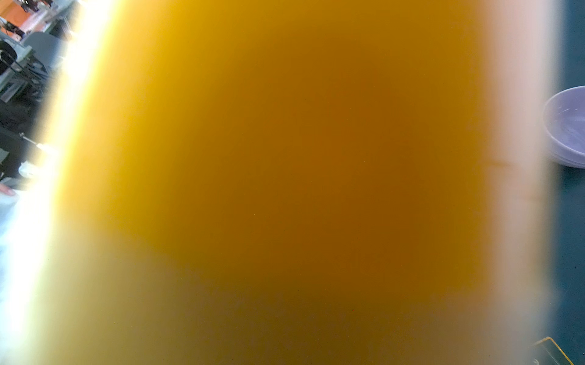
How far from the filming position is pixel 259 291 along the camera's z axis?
71mm

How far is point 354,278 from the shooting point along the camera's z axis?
86 millimetres

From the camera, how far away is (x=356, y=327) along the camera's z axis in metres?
0.08

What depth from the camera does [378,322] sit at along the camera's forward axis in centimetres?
8.4

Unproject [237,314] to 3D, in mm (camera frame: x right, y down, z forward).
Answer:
(-25, 54, 86)

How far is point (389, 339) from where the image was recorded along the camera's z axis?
8.4cm

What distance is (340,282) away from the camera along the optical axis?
0.280 feet

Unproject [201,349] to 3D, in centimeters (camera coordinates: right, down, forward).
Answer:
(-4.0, 6.5, 8.4)

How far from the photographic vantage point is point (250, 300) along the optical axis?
8.5 centimetres

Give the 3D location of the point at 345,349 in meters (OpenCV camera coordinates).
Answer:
(0.019, 0.065, 0.083)

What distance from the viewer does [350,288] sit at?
0.09 meters

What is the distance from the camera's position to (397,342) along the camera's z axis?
0.08 m
